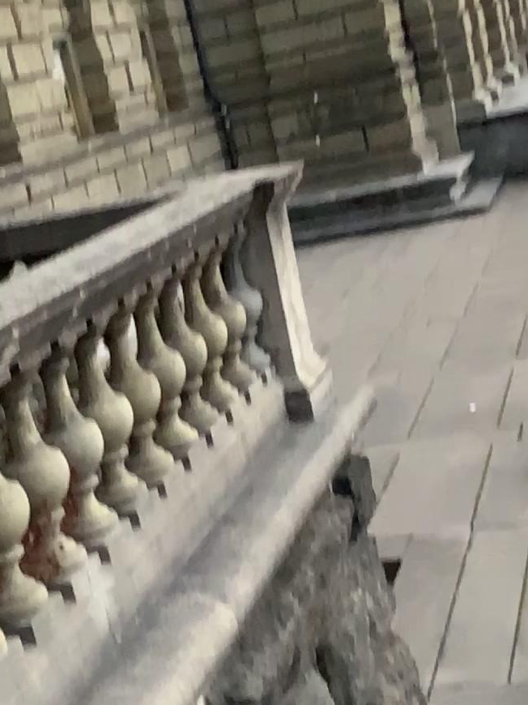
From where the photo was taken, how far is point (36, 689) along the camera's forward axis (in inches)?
130

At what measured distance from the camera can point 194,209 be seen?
4728 millimetres

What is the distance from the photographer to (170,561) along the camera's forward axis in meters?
4.18

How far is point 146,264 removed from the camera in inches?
170

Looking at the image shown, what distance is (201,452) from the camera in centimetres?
474

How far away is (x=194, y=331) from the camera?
192 inches

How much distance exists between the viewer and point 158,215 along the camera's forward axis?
456cm
